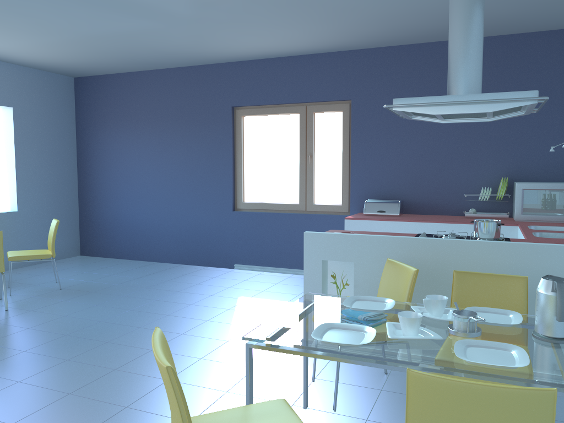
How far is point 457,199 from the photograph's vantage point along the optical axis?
4942 millimetres

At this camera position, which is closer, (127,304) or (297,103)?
(127,304)

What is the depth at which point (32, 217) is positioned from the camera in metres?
6.24

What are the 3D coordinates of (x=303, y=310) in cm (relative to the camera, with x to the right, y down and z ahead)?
(10, 44, 217)

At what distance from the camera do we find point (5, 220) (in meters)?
5.89

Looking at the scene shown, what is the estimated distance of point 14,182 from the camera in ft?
19.7

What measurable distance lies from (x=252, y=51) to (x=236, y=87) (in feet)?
2.03

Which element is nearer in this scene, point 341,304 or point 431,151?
point 341,304

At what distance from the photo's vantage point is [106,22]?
4.26 meters

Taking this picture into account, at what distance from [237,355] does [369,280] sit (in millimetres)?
991

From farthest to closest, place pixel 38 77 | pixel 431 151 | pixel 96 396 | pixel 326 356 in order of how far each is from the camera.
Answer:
pixel 38 77 → pixel 431 151 → pixel 96 396 → pixel 326 356

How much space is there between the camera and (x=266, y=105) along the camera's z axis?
18.9 feet

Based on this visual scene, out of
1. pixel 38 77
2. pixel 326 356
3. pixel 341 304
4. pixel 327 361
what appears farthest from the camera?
pixel 38 77

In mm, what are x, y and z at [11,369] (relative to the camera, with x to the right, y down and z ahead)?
(-1652, 965, 2987)

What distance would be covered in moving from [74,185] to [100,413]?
5036 millimetres

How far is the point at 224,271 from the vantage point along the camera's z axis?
5.86m

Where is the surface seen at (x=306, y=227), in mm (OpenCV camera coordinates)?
(281, 186, 5603)

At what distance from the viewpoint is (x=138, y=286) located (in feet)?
16.8

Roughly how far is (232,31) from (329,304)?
319 centimetres

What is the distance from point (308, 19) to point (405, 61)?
135cm

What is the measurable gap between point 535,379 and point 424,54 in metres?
4.15

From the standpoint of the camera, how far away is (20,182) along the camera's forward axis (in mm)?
6058

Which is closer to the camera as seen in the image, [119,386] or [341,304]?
[341,304]
